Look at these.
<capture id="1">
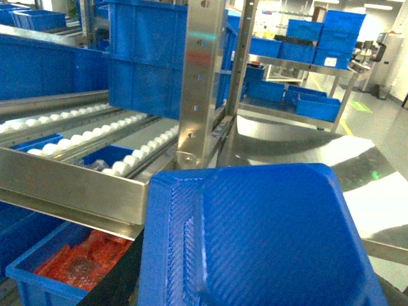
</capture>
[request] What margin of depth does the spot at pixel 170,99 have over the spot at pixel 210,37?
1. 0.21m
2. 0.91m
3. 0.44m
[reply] 3. 0.44m
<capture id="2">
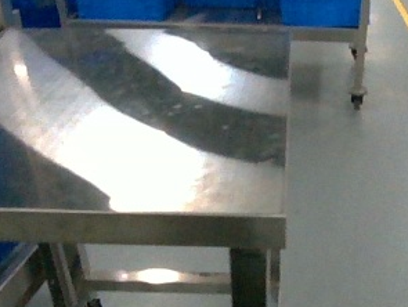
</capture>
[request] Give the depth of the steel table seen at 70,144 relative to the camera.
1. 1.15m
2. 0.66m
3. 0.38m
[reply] 2. 0.66m
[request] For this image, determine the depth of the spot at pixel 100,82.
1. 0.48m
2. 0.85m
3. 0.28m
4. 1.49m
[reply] 2. 0.85m
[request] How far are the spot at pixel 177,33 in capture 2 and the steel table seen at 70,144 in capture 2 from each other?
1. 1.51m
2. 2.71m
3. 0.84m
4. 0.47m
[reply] 4. 0.47m
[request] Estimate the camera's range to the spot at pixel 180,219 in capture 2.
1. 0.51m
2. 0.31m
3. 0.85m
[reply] 1. 0.51m
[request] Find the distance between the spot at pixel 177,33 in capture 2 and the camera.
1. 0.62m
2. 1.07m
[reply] 2. 1.07m
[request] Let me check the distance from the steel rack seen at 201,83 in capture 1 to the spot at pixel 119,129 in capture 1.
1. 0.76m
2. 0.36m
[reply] 2. 0.36m
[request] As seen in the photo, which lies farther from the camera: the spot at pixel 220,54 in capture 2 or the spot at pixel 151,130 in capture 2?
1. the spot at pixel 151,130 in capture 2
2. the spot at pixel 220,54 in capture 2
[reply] 2. the spot at pixel 220,54 in capture 2
